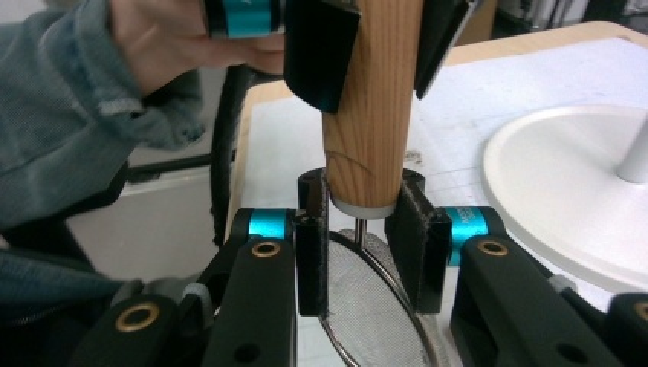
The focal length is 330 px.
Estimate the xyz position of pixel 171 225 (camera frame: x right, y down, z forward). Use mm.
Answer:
(-563, 155, 1229)

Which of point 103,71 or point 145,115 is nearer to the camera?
point 103,71

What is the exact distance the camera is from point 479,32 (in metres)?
1.737

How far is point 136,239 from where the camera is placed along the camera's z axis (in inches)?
47.43

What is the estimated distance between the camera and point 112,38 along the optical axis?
18.6 centimetres

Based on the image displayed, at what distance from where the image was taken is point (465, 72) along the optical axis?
436 millimetres

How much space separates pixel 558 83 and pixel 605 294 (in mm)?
280

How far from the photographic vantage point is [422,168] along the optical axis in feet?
1.011

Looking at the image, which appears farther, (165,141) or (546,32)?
(546,32)

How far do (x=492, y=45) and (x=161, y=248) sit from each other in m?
1.136

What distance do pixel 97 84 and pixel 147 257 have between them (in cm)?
109.0

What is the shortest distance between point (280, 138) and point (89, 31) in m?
0.220

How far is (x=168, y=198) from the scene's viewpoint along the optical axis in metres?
1.347

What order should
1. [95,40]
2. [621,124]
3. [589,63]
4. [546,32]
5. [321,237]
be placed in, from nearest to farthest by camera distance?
[321,237], [95,40], [621,124], [589,63], [546,32]

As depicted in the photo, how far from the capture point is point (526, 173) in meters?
0.270

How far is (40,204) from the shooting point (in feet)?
0.763

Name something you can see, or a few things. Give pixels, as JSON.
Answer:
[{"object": "mesh bowl", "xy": [375, 305]}]

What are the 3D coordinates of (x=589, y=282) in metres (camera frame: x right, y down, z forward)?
(0.167, 0.062, 0.207)
